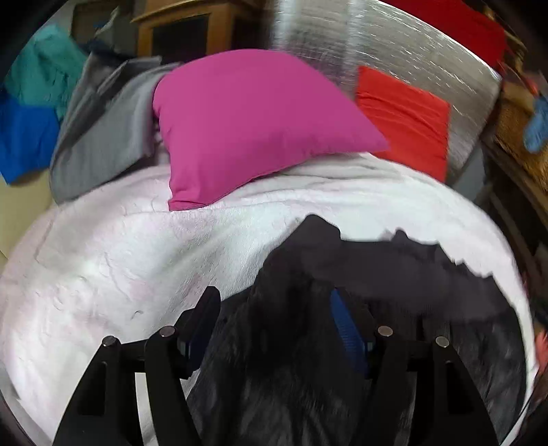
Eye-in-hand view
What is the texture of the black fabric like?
It looks soft and crumpled, with many folds and wrinkles.
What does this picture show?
It shows dark gripper fingers in front of a rumpled black cloth on a white-covered surface, with a bright magenta cushion behind it.
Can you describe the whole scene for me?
A black, crumpled piece of fabric lies on a surface covered with white cloth, with dark gripper fingers reaching in from the bottom edge. Behind it are a bright magenta cushion, a red item that looks like another cushion, and a shiny silvery surface. Grey, blue and teal fabrics are piled up on the left.
Determine whether the spot at pixel column 236, row 335 is located at a distance greater than 7 centimetres from the camera. (Y/N)
Y
What's the z-distance of the point at column 394, row 271 from the camera?
about 20.4 centimetres
